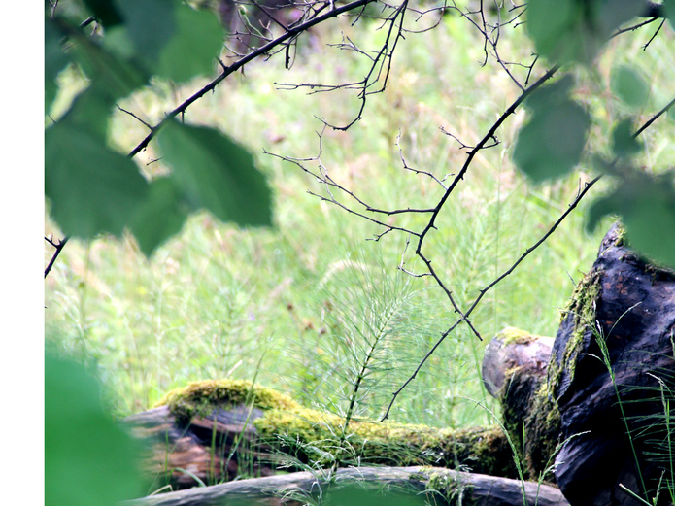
**is the mossy log seen at (x=310, y=489) further away than 3 m from cam
(Y/N)**
N.

**is the thin branch seen at (x=317, y=21) further away than 0.6 m from cam
(Y/N)**
Y.

**is the fallen log seen at (x=546, y=400) further away than 5 m from cam
(Y/N)**
N.

**is the spot at (x=132, y=51) further away than 2 m from cam
(Y/N)**
N.

**is the spot at (x=225, y=190) further away than 0.7 m from cam
(Y/N)**
Y.

**is the spot at (x=163, y=5) further away than 2 m from cam
(Y/N)**
N.

